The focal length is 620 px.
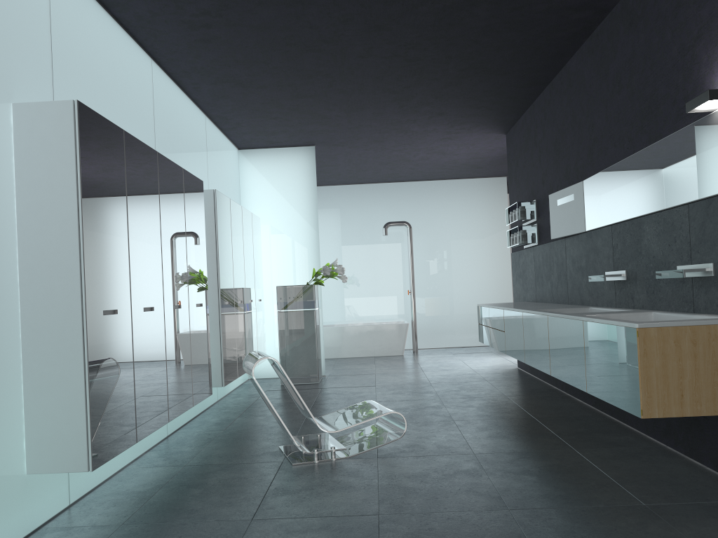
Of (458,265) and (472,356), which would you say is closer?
(472,356)

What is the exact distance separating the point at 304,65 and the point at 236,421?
3909mm

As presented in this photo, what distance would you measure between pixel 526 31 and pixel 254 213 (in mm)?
5499

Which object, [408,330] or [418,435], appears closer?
[418,435]

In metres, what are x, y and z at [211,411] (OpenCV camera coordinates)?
(-1.76, 1.54, 7.43)

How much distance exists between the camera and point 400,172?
12.9 meters

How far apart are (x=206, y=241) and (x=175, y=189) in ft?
4.90

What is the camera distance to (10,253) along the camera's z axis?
3625 mm

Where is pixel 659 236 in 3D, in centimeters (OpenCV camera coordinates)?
(235, -36, 486)

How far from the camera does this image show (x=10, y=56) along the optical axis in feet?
12.2

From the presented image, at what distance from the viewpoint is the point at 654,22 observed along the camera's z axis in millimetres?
4817

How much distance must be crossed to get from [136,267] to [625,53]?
174 inches

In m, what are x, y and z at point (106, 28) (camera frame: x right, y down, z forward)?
(-2.09, -2.11, 5.15)

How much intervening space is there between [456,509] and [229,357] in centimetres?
408

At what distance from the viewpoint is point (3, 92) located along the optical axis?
11.9 feet

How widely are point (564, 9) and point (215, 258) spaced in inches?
170

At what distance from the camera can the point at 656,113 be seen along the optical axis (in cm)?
486

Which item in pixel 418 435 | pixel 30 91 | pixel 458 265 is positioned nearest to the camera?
pixel 30 91

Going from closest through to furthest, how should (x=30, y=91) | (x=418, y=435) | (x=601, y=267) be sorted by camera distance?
(x=30, y=91) < (x=418, y=435) < (x=601, y=267)

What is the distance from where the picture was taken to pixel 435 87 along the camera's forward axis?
297 inches

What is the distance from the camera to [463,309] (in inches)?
548

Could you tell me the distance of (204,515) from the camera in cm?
386

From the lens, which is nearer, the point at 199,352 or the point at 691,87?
the point at 691,87
